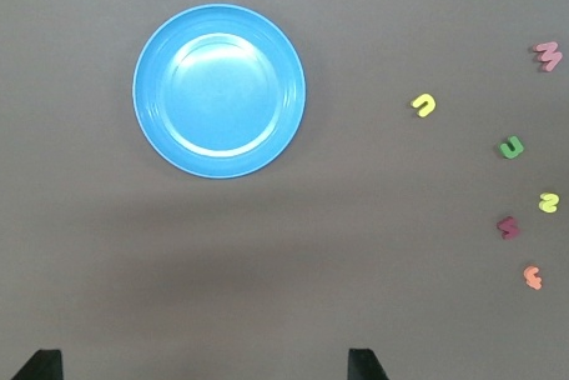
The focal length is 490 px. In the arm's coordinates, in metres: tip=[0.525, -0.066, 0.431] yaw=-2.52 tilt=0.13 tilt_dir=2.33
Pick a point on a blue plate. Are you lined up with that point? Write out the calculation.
Blue plate: pixel (217, 78)
Where the gripper would land: (222, 152)
Error right in the image: about -0.003 m
Error up in the image: about 0.088 m
Image right, in the arm's axes = (cos(yaw), sin(yaw)) = (cos(-2.52), sin(-2.52)) = (-0.813, -0.582)
Image up, in the arm's axes = (-sin(yaw), cos(yaw)) = (0.582, -0.813)
Move = error right * image right + error up * image up = -0.003 * (-0.813, -0.582) + 0.088 * (0.582, -0.813) = (0.054, -0.070) m
New position = tip + move = (0.525, -0.066) + (0.054, -0.070) = (0.579, -0.136) m
Length of the move = sqrt(0.054^2 + (-0.070)^2) = 0.088 m
Lined up (within 0.02 m)? 0.088 >= 0.02, so no
